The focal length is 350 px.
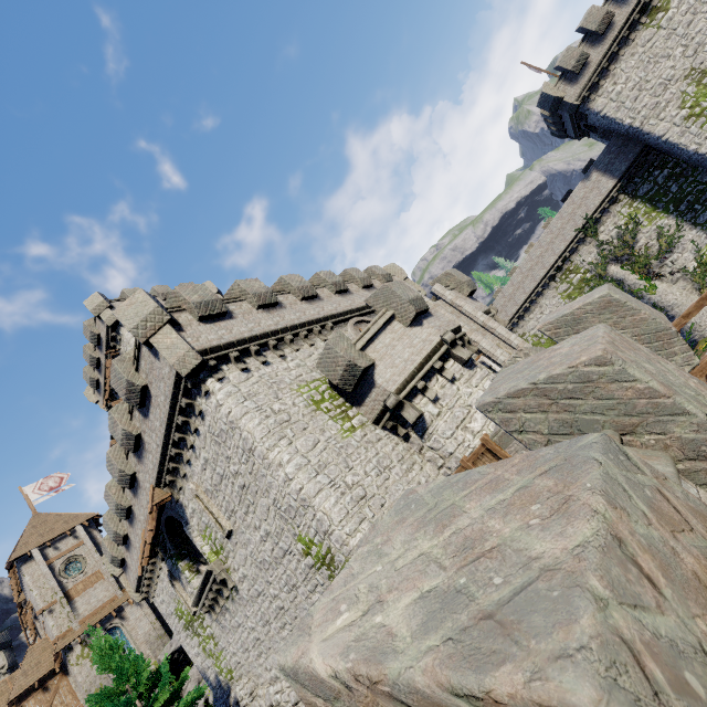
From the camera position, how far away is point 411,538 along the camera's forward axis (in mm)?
1829

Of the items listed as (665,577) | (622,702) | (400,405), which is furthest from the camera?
(400,405)

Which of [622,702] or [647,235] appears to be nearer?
[622,702]

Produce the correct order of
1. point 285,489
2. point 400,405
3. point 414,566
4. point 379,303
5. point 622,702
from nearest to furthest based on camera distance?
point 622,702
point 414,566
point 285,489
point 400,405
point 379,303

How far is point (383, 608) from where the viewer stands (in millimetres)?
1415

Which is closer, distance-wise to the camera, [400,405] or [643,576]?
[643,576]

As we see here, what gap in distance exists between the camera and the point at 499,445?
1034 cm

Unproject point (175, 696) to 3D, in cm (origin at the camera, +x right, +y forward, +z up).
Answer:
(-817, 1619, -1571)

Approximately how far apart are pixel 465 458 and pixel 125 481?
16.4 meters

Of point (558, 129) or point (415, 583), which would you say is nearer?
point (415, 583)

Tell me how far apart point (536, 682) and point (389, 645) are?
1.73 feet

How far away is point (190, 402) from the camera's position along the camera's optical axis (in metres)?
13.1

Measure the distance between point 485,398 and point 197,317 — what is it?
505 inches

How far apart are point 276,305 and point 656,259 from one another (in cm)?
3390

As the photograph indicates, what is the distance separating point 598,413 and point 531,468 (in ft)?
6.42

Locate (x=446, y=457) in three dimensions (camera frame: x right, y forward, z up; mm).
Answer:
(3484, 13195, -3897)

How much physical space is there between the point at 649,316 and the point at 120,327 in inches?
1252

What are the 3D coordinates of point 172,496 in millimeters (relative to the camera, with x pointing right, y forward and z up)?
(-8367, 16375, -6627)

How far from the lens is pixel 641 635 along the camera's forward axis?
2.97 feet

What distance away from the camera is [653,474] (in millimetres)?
1632

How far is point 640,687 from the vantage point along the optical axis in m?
0.79

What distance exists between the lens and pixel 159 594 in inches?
840

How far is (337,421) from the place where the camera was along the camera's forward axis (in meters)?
13.4
